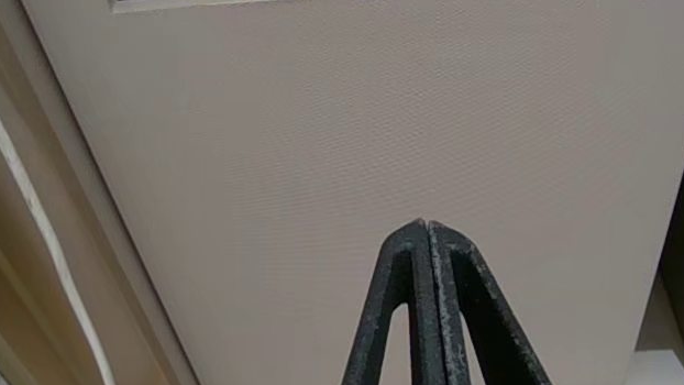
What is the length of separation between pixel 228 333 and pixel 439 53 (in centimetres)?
35.8

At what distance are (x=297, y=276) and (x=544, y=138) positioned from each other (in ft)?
0.784

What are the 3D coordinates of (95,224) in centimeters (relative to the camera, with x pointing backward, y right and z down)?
(-54.2, -18.5, 2.5)

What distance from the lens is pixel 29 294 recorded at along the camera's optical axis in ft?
1.828

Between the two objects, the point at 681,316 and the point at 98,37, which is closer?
the point at 98,37

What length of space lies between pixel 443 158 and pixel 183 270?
25.4cm

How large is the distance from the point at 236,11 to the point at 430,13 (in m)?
0.115

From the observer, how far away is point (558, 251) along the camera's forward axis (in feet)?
1.808

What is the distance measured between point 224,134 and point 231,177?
0.040 m

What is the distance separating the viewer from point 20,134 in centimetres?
47.1

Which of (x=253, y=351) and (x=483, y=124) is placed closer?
(x=483, y=124)

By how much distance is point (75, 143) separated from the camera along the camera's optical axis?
0.519m

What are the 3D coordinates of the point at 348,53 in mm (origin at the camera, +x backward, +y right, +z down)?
(-455, 4, -85)

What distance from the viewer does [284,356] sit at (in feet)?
2.268

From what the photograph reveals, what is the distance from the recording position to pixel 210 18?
449 mm

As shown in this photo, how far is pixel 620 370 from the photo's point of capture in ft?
2.129

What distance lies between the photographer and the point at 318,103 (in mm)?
483

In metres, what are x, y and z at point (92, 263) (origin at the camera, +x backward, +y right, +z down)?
(-0.557, -0.193, 0.056)

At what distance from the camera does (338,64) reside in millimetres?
461

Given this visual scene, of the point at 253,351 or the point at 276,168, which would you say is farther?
the point at 253,351

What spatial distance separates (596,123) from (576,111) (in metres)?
0.017
